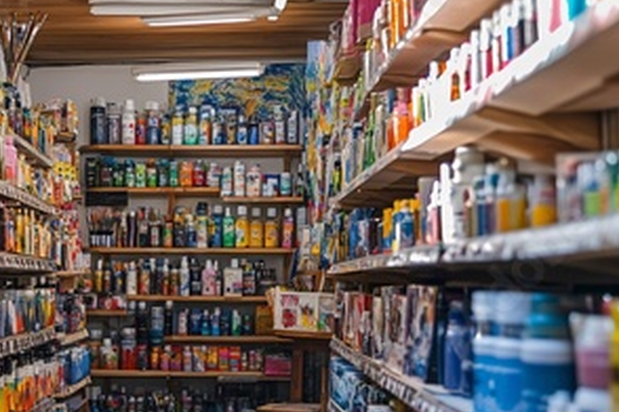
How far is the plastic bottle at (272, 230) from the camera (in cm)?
892.2
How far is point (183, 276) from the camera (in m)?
8.883
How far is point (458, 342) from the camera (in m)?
2.791
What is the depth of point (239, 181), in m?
8.891
